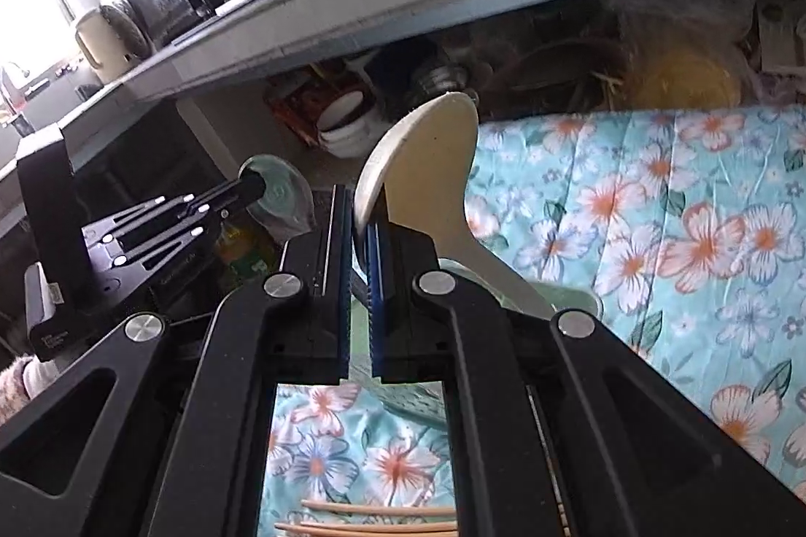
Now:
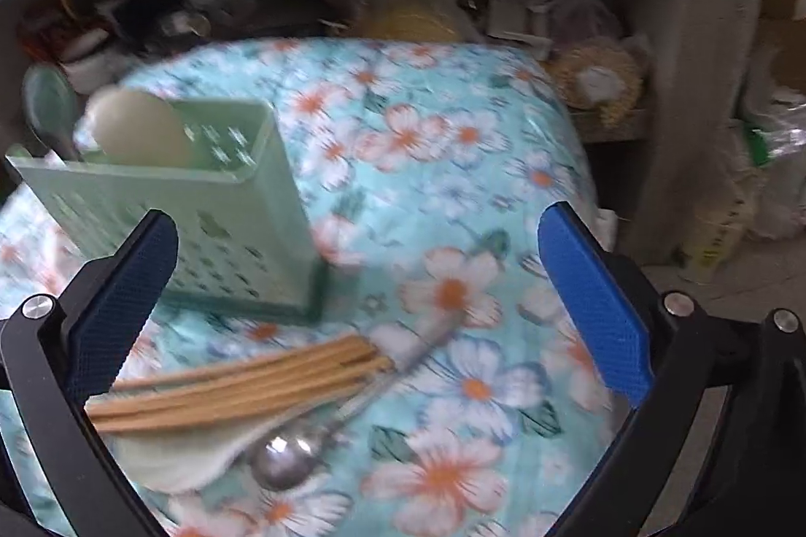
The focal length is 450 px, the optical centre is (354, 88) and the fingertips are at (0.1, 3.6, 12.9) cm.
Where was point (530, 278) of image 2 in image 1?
[802, 416]
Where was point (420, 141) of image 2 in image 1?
[719, 252]
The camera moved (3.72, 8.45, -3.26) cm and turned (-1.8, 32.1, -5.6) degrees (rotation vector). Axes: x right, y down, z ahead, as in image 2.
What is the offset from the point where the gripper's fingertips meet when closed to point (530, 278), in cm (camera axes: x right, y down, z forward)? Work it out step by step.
In image 1: (802, 416)
Lens distortion: too large to triangulate
Depth ≈ 25.4 cm
Right of the camera ≈ 11.3 cm
Down from the camera ≈ 12.2 cm
From the fingertips = (right, down, depth) − fingertips = (11.3, 12.2, 25.4) − (0.1, 3.6, 12.9) = (11.2, 8.6, 12.5) cm
Between the fingers? no
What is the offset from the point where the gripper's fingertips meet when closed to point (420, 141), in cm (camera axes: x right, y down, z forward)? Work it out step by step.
In image 1: (719, 252)
Lens distortion: too large to triangulate
Depth ≈ 37.2 cm
Right of the camera ≈ 5.6 cm
Down from the camera ≈ 4.5 cm
From the fingertips = (right, down, depth) − fingertips = (5.6, 4.5, 37.2) − (0.1, 3.6, 12.9) = (5.5, 0.9, 24.3) cm
Between the fingers? no
